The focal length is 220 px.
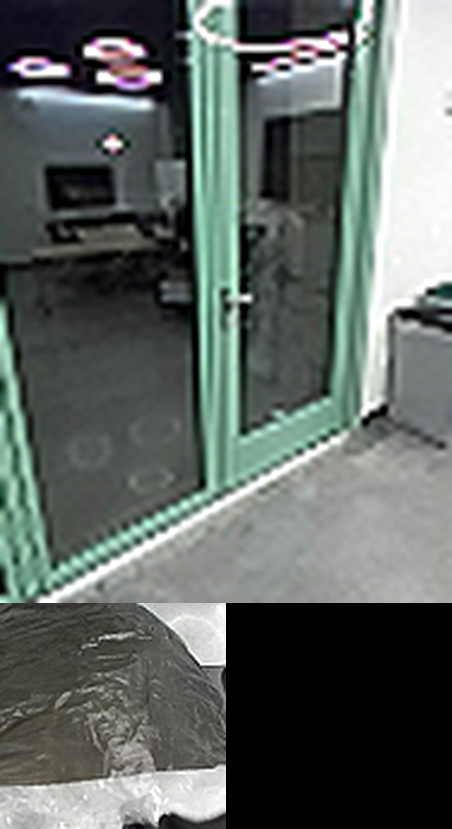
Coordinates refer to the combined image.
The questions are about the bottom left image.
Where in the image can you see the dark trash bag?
(78, 693)

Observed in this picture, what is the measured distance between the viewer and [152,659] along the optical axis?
17.2cm

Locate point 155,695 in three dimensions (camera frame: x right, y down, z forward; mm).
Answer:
(29, -14, 156)

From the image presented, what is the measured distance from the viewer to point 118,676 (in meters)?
0.150

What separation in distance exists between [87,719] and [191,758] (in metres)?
0.078

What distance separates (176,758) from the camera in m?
0.142

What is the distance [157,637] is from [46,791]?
0.153 meters

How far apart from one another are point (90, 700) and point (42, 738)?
37mm

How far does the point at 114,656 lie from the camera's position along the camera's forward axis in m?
0.162

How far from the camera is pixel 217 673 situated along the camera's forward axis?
56.0 cm

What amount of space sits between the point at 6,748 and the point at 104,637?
4.41 inches

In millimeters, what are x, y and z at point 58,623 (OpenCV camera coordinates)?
(-47, -81, 188)

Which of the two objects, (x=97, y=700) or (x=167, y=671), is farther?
(x=167, y=671)

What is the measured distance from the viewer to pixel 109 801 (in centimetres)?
13.1

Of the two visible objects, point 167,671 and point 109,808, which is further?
point 167,671

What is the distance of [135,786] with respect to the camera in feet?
0.400

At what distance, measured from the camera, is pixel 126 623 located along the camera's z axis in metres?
0.190

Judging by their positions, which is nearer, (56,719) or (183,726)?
(56,719)
